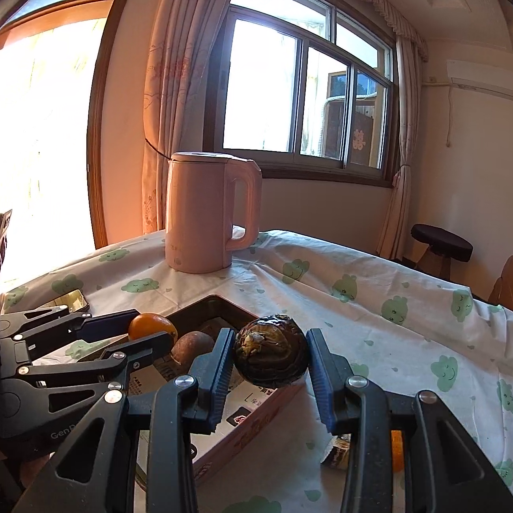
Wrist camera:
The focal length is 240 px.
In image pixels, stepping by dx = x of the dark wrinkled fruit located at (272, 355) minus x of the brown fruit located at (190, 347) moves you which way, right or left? right
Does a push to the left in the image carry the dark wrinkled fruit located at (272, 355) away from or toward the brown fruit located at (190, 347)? toward
